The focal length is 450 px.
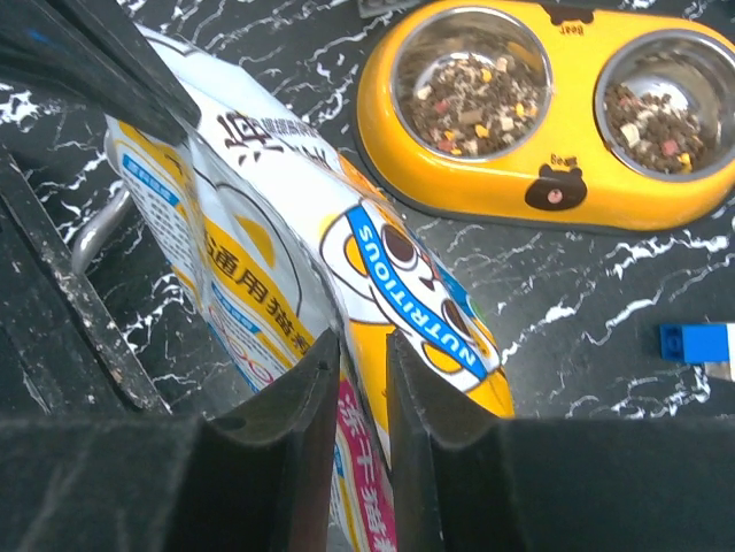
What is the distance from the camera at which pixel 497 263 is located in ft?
1.389

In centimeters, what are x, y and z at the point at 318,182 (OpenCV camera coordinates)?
(-2.2, -4.4, 20.1)

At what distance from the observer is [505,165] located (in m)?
0.382

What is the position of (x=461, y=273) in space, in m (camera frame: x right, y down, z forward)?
(0.087, -0.007, 0.425)

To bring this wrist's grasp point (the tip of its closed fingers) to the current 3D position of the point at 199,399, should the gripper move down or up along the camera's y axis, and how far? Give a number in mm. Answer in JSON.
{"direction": "down", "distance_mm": 93}

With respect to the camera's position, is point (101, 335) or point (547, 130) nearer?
point (547, 130)

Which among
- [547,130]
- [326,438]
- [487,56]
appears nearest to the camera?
[326,438]

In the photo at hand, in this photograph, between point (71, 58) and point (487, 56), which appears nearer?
point (71, 58)

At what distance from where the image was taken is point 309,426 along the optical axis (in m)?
0.075

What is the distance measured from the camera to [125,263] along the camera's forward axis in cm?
43.5

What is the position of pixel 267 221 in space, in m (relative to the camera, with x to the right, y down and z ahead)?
(-0.034, -0.020, 0.152)

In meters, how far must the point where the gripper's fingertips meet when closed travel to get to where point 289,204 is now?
0.068

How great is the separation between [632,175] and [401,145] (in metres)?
0.198

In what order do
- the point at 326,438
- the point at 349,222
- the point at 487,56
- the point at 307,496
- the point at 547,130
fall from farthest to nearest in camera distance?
the point at 487,56 → the point at 547,130 → the point at 349,222 → the point at 326,438 → the point at 307,496

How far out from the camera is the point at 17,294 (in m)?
0.441

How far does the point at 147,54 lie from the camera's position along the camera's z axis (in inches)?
4.98

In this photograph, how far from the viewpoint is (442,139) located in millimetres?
408

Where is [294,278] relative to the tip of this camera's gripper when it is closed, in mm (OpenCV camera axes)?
(-25, -20, 14)

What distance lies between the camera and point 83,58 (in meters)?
0.115

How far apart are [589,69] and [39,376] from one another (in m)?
0.584

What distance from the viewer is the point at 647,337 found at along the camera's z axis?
41.5cm

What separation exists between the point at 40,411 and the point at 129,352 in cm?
10.1

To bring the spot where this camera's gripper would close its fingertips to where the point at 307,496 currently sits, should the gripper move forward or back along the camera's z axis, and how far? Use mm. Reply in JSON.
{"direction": "back", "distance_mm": 75}

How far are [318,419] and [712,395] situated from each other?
467mm

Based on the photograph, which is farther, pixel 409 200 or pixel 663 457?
pixel 409 200

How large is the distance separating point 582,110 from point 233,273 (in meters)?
0.340

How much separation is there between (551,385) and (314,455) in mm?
384
